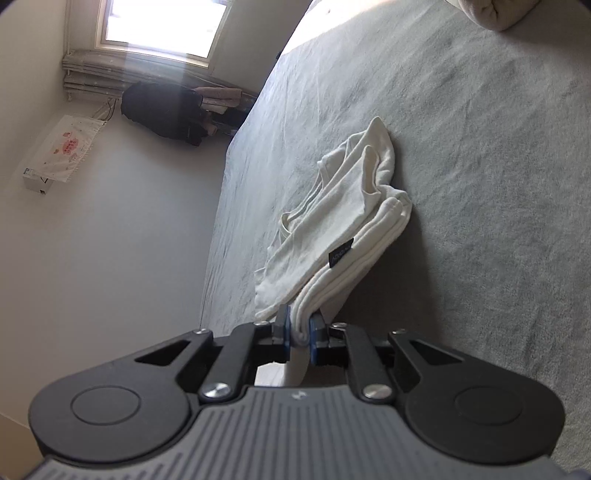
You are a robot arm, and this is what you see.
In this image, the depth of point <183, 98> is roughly 2.12 meters.
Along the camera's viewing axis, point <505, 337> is 0.12 meters out.
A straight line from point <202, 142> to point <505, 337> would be 2.96 meters long.
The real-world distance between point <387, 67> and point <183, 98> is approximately 2.43 meters.
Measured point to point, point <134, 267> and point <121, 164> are 1.01 meters apart.
